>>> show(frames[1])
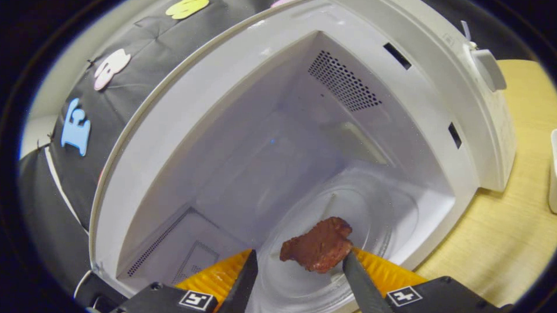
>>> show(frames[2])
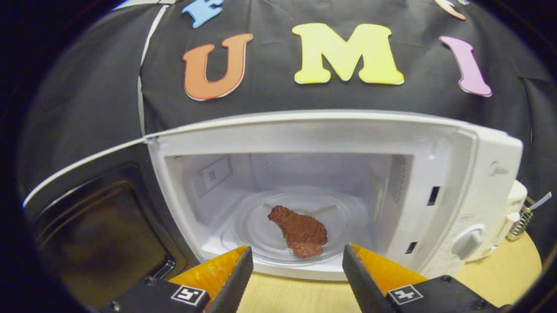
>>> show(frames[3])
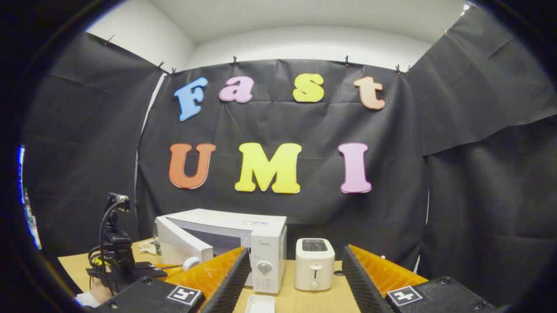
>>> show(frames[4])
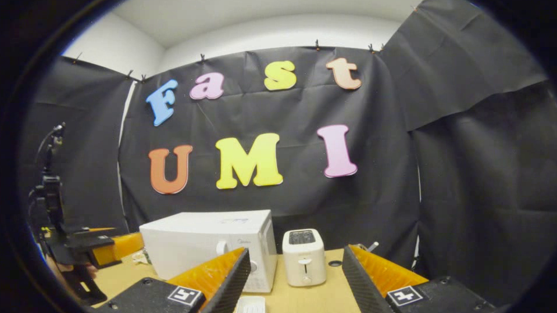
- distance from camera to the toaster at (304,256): 45.1 centimetres
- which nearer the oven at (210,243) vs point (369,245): The oven at (210,243)
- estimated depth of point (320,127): 94.7 centimetres
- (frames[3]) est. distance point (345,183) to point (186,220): 75.1 centimetres
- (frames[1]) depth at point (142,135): 7.7 centimetres
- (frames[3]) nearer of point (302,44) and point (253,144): Point (253,144)
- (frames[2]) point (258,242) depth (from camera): 27.1 centimetres
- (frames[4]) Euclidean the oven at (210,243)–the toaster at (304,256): 26.8 centimetres
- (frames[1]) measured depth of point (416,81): 9.3 centimetres
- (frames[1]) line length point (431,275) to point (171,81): 25.4 centimetres
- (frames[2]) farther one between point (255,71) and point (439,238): Point (255,71)
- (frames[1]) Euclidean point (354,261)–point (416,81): 15.2 centimetres
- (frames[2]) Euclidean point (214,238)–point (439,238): 32.2 centimetres
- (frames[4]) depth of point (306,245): 48.2 centimetres
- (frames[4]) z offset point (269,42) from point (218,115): 17.3 centimetres
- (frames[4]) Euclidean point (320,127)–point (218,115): 58.1 centimetres
